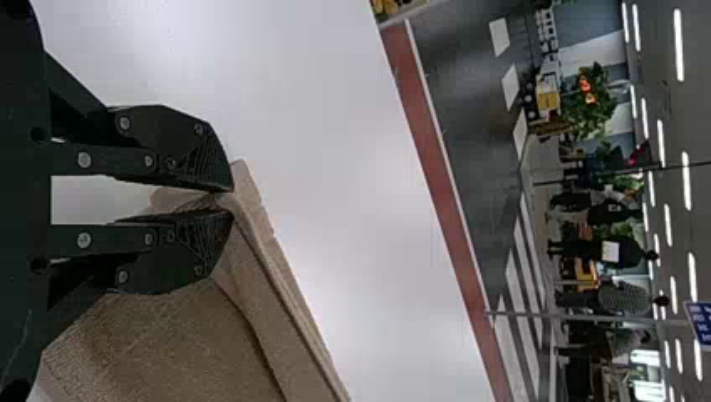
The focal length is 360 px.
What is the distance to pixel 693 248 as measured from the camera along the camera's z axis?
284.69 inches

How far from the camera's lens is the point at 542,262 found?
22.599 feet

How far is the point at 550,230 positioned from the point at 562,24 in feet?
27.04

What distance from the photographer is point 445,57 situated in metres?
3.63

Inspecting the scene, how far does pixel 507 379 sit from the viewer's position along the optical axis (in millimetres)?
3997

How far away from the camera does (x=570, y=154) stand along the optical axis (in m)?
8.79

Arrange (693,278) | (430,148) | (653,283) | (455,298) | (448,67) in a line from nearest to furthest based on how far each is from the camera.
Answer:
(455,298) → (430,148) → (448,67) → (693,278) → (653,283)

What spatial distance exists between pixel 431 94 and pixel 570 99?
6.63 metres

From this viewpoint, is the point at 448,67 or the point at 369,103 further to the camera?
the point at 448,67

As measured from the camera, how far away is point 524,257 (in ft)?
18.36

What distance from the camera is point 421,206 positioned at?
2.045 ft

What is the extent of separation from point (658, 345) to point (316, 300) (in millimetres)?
10736

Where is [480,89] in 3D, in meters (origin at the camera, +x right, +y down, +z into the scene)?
(1.630, -1.437, 4.729)

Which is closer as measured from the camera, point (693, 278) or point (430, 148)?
point (430, 148)

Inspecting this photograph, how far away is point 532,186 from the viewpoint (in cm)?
655.6

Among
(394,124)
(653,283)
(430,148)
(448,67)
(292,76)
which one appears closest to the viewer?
(292,76)

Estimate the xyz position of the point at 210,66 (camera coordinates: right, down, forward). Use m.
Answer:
(-0.124, -0.114, 0.310)

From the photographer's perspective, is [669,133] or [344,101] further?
[669,133]

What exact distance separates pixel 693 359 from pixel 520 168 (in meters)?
5.60

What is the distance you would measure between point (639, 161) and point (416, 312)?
6590mm

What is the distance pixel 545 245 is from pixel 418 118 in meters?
5.90

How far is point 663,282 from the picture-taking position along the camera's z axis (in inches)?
371.04

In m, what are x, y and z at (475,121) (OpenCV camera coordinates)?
(1.416, -0.924, 4.289)
